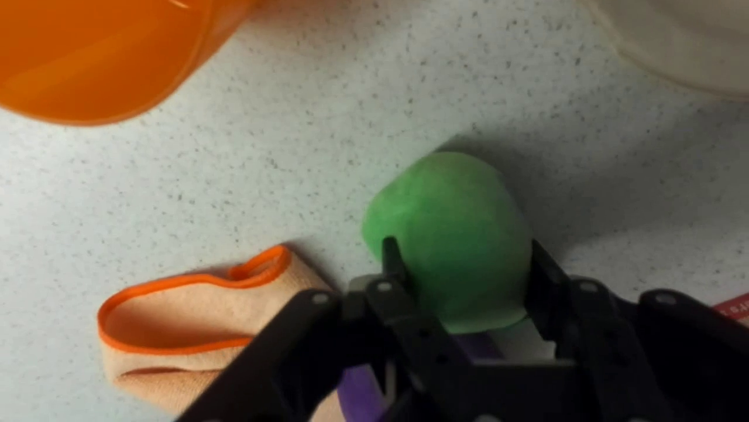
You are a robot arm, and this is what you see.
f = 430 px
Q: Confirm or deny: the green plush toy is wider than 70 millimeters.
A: no
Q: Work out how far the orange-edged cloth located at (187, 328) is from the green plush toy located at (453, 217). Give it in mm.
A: 168
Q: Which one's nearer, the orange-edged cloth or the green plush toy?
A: green plush toy
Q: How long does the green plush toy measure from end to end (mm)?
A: 68
